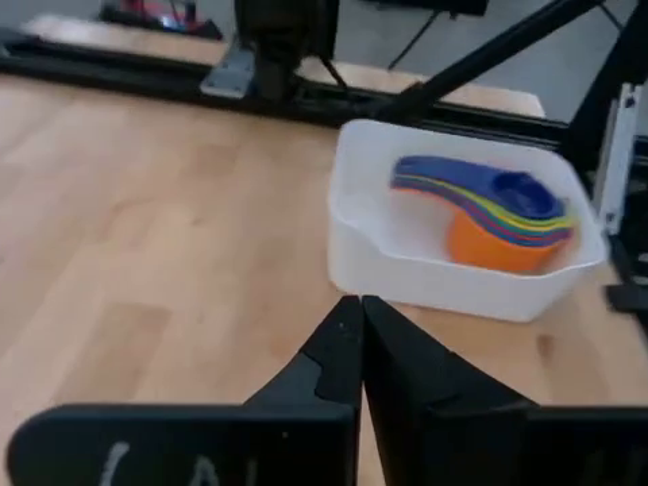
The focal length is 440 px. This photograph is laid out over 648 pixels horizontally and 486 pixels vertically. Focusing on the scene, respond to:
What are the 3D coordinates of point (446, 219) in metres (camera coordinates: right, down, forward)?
(0.109, -0.021, 0.395)

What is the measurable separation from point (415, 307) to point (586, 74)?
3071 mm

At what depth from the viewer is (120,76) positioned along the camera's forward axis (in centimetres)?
51.6

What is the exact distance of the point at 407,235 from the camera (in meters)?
0.403

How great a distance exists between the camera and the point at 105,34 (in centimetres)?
61.5

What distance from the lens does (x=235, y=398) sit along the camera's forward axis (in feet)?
0.929

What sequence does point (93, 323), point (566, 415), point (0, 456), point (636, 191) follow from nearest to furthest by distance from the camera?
1. point (566, 415)
2. point (0, 456)
3. point (93, 323)
4. point (636, 191)

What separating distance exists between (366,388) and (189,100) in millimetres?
494

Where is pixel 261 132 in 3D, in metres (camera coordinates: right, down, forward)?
(-0.071, -0.125, 0.495)

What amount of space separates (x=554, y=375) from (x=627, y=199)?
0.341m

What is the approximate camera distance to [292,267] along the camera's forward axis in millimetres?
365

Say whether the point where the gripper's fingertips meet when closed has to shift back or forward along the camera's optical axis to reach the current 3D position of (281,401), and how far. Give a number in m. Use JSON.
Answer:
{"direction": "back", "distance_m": 0.051}

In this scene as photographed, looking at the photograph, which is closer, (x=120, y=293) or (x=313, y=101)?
(x=120, y=293)

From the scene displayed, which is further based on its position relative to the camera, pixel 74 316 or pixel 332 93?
pixel 332 93

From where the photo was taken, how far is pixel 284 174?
450 mm

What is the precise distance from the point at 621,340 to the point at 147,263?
1.268 ft

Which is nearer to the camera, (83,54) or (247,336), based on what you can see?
(247,336)

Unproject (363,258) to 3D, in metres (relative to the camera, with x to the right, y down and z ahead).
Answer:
(0.029, 0.011, 0.317)

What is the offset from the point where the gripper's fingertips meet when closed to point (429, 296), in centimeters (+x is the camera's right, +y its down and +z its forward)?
(7.3, 2.1, 22.9)

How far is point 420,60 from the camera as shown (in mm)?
2442

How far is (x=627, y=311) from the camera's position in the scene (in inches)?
14.54

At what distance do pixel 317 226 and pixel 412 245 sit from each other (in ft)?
0.286

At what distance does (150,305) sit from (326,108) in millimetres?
305

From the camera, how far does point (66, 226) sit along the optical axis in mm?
370

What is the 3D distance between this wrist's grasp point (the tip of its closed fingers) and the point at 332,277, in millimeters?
241

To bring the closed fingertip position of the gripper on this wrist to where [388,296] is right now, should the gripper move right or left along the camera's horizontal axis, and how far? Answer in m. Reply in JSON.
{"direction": "right", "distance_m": 0.042}

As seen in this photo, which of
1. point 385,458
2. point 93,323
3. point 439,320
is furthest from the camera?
point 439,320
